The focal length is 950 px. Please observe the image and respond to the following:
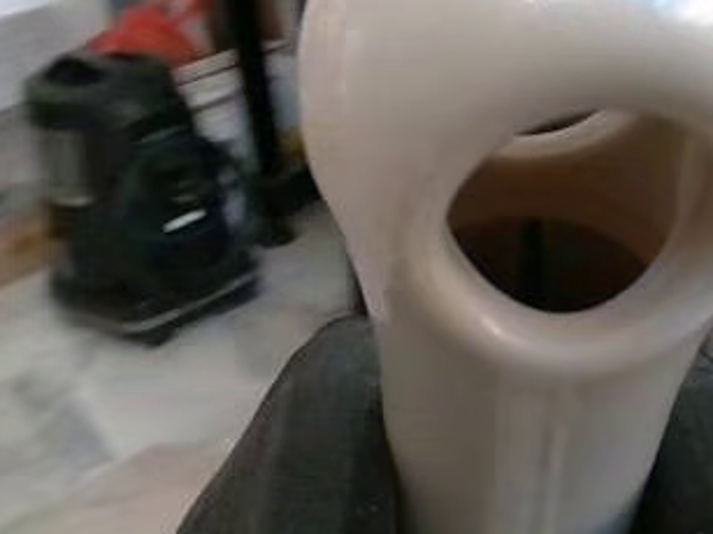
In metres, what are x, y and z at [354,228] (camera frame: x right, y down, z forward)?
(0.000, -0.002, 0.061)

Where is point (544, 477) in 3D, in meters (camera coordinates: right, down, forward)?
(0.013, 0.015, 0.064)

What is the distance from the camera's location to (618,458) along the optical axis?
2.53 inches

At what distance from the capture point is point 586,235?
0.212ft

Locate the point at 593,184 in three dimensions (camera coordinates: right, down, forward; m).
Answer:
(0.016, -0.006, 0.064)

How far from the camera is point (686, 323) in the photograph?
0.06 meters

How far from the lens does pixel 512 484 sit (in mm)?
65

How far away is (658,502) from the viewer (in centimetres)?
6.8

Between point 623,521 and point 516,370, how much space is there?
2.0 centimetres

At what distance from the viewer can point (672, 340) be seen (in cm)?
5.9

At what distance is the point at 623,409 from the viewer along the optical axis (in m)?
0.06

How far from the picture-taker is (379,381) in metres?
0.07

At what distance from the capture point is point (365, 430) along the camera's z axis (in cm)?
7.1
